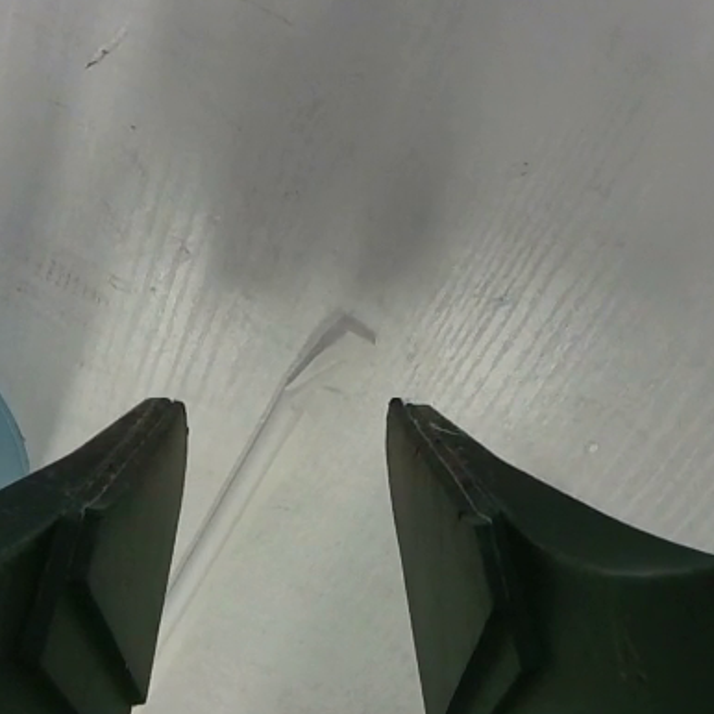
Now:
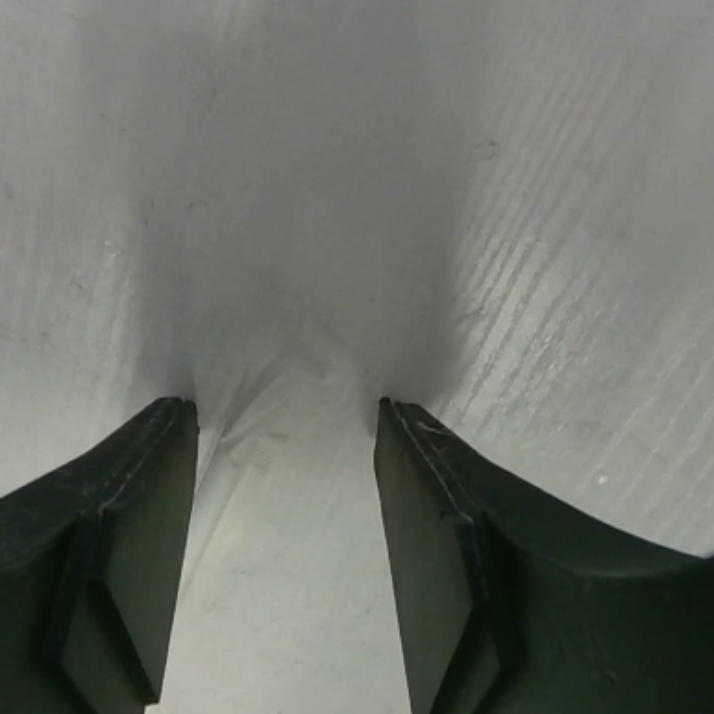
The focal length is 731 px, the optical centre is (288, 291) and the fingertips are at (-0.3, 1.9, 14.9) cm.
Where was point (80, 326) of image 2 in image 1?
[182, 284]
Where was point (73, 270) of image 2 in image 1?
[184, 238]
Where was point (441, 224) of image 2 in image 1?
[479, 224]
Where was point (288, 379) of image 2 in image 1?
[345, 342]
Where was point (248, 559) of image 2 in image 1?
[293, 497]
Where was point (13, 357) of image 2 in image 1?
[124, 306]
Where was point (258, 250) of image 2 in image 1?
[333, 234]
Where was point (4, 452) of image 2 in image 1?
[101, 388]
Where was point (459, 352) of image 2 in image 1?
[485, 330]
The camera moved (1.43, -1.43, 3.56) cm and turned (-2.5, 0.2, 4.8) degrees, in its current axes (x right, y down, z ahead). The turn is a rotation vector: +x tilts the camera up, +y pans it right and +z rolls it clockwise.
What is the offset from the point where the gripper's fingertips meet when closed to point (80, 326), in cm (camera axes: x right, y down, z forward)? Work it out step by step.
In image 1: (182, 284)
Lens distortion: small
Corrected for the turn = (182, 284) rotated by (2.5, -0.2, -4.8) degrees = (178, 261)
Parallax in x = 178 - 80 = 98 px
Pixels from centre = 178 - 288 = -110 px
Depth = (focal length * move right - pixels from centre * move ahead) / parallax = (731 * 1.43 - (-110) * 3.56) / 98 = (1045.33 - (-391.6)) / 98 = 1436.93 / 98 = 14.7 cm
Right of the camera = (x - centre x) * depth / focal length = (80 - 288) * 14.7 / 731 = -4.2 cm
Down from the camera = (y - centre y) * depth / focal length = (326 - 291) * 14.7 / 731 = 0.7 cm
Offset = (right, down, depth) - fingertips = (-4.2, 0.7, 14.7) - (-0.3, 1.9, 14.9) = (-3.9, -1.2, -0.2) cm
Would the fingertips close on that exact spot? maybe
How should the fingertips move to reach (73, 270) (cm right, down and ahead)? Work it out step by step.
In image 1: (184, 238)
Lens distortion: small
Corrected for the turn = (184, 238) rotated by (2.5, -0.2, -4.8) degrees = (176, 215)
Parallax in x = 176 - 73 = 103 px
Pixels from centre = 176 - 288 = -112 px
Depth = (focal length * move right - pixels from centre * move ahead) / parallax = (731 * 1.43 - (-112) * 3.56) / 103 = (1045.33 - (-398.72)) / 103 = 1444.05 / 103 = 14.0 cm
Right of the camera = (x - centre x) * depth / focal length = (73 - 288) * 14.0 / 731 = -4.1 cm
Down from the camera = (y - centre y) * depth / focal length = (270 - 291) * 14.0 / 731 = -0.4 cm
Offset = (right, down, depth) - fingertips = (-4.1, -0.4, 14.0) - (-0.3, 1.9, 14.9) = (-3.8, -2.3, -0.9) cm
Would the fingertips close on that exact spot? no
